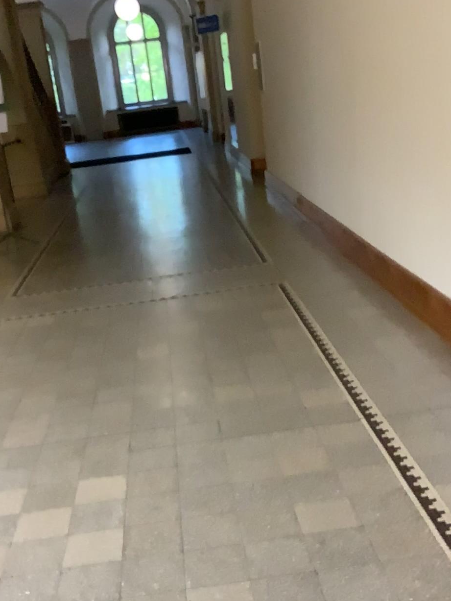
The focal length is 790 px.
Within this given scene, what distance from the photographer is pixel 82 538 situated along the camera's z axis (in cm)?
270

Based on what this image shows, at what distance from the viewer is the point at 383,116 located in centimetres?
485

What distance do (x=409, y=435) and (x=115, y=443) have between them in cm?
124

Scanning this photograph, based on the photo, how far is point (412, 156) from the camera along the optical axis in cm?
440

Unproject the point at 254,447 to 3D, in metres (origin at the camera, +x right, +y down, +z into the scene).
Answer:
(0.12, 0.60, 3.24)

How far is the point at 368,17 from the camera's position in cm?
493

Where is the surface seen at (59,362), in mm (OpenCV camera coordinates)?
(-954, 357, 4510)

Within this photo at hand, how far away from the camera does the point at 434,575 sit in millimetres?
2315

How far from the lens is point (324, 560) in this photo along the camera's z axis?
243cm

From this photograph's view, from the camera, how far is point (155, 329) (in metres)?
4.88

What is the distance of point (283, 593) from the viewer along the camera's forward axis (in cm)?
230

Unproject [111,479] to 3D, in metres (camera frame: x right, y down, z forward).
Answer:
(-0.45, 0.71, 3.09)

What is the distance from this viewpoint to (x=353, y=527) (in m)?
2.59
